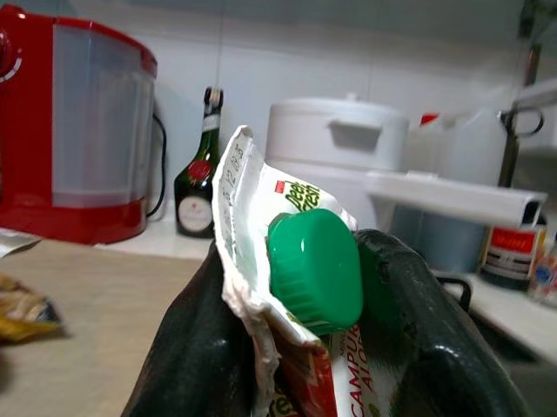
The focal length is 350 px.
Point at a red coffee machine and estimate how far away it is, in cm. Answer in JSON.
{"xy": [78, 78], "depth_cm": 41.9}
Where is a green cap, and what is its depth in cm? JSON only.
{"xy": [314, 258], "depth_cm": 7.1}
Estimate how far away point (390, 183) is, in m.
0.399
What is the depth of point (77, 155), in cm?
43.2
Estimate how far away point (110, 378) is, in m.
0.198
